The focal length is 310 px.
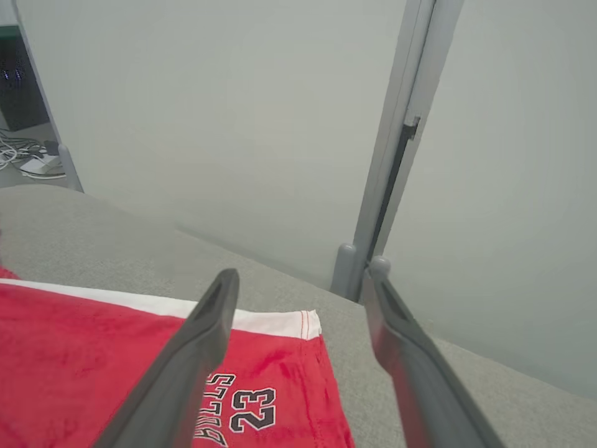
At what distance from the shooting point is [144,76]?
0.678 m

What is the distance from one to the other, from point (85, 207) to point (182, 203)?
37.8cm

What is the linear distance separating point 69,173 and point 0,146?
0.909 metres

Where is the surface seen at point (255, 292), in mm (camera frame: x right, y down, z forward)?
(-46, 73, 323)

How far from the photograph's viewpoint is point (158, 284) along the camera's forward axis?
313 mm

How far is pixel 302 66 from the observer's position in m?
0.509

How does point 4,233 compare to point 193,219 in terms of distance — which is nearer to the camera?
point 4,233

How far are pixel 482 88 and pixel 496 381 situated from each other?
0.353m

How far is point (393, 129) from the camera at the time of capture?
1.604 feet

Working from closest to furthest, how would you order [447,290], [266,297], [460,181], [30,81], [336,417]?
[336,417] → [266,297] → [460,181] → [447,290] → [30,81]

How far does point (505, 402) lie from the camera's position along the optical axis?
0.804 ft

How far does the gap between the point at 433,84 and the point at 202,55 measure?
411mm

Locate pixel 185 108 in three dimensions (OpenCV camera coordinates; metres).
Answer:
(-0.240, -0.244, 0.666)

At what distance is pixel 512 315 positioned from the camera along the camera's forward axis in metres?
0.515

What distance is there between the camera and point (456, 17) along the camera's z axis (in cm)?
39.2

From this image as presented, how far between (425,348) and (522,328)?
59.1 centimetres

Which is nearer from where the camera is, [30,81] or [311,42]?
[311,42]

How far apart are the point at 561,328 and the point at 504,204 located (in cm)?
24.1

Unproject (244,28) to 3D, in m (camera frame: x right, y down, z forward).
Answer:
(-0.089, -0.321, 0.527)

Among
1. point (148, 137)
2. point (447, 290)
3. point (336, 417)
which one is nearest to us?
point (336, 417)

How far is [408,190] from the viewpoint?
0.514 m

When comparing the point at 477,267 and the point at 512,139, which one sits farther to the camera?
the point at 477,267

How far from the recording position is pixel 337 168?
56.1 centimetres
